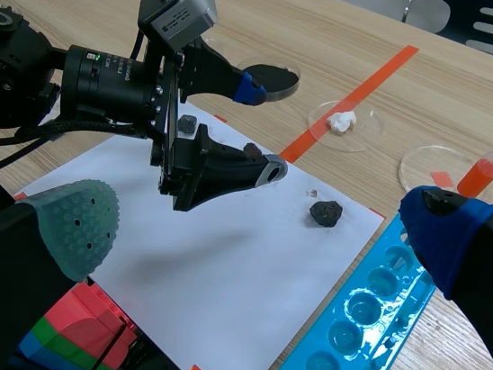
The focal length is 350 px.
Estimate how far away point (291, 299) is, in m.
0.29
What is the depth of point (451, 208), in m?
0.09
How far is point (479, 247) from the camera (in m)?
0.08
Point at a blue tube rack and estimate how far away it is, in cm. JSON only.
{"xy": [360, 319], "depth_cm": 27.1}
